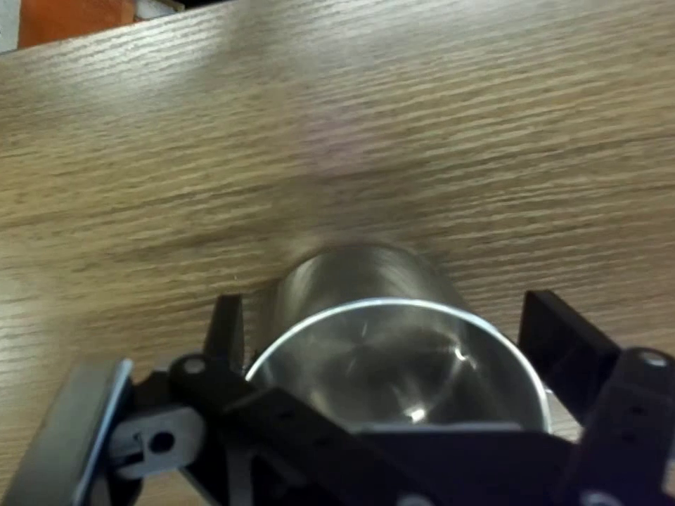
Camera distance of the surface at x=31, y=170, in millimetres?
194 mm.
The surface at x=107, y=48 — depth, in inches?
7.3 in.
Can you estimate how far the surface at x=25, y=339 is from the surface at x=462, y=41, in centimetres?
21.2 cm.
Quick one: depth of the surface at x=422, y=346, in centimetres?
20.8 cm.
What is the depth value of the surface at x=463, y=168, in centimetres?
20.3 cm.
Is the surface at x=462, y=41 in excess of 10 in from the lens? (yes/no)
No.
